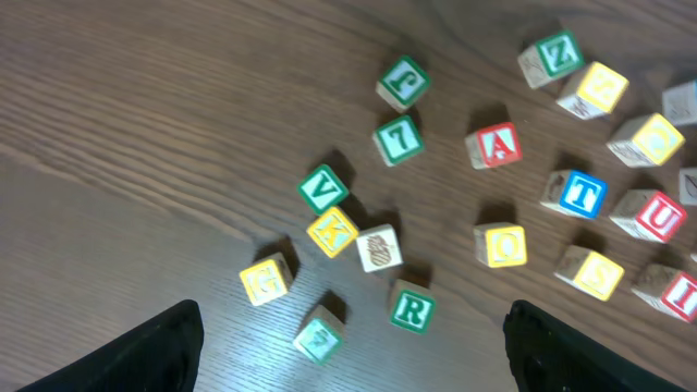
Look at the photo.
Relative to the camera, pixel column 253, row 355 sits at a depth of thirty-one centimetres.
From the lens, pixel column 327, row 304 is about thirty-one centimetres away.
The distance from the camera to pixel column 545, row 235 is thirty-one centimetres.
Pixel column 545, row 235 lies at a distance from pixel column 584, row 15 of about nineteen centimetres.
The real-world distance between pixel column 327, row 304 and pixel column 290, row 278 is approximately four centimetres.
